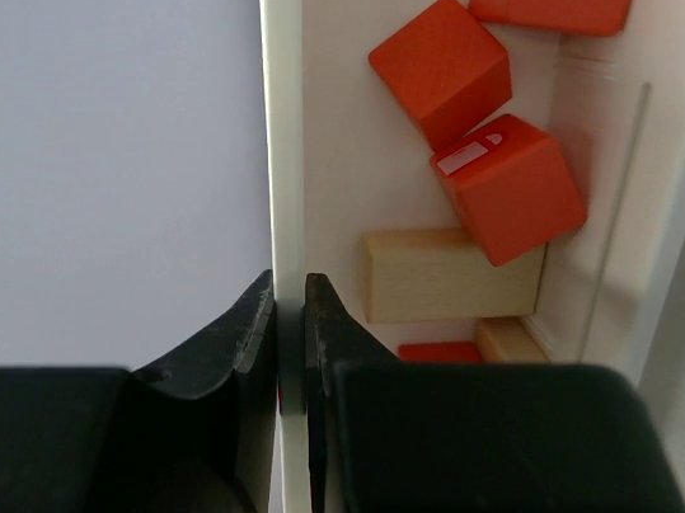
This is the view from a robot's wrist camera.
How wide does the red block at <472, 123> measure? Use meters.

I'd put it at 0.035 m.

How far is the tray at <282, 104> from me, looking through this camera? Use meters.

It's roughly 0.107 m from the lens.

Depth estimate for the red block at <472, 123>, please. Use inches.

Around 6.6 in.

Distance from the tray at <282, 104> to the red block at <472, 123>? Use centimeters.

Roughly 8.6 cm in a straight line.

